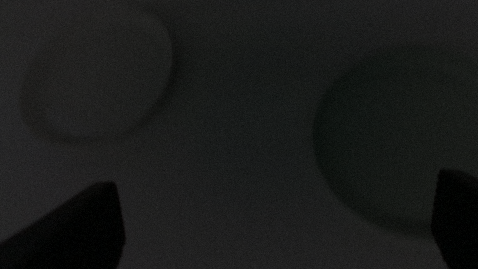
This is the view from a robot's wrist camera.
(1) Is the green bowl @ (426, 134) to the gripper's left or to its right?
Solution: right
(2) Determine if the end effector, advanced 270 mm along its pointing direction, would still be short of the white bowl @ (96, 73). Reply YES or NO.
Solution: YES
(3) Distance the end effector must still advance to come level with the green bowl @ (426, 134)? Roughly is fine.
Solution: around 244 mm
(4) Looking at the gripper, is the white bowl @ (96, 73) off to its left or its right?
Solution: left
